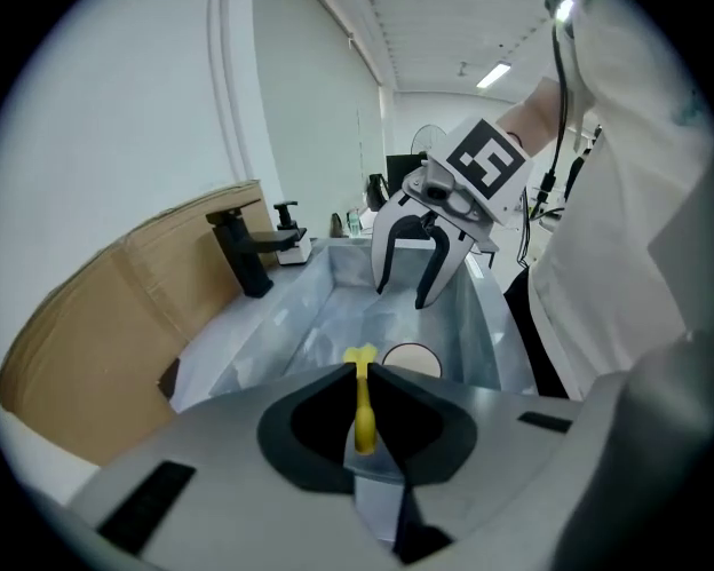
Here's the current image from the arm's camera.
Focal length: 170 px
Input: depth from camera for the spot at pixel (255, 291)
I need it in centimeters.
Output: ~30.0 cm
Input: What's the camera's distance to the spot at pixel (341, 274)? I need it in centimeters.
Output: ~49.8 cm
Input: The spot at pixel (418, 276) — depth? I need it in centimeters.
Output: ~44.5 cm
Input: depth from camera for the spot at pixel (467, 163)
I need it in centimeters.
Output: ~11.2 cm
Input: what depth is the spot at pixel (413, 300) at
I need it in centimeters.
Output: ~43.2 cm
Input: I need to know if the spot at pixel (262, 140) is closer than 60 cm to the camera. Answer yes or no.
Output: yes
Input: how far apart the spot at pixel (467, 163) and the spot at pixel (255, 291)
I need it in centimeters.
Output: ~36.0 cm
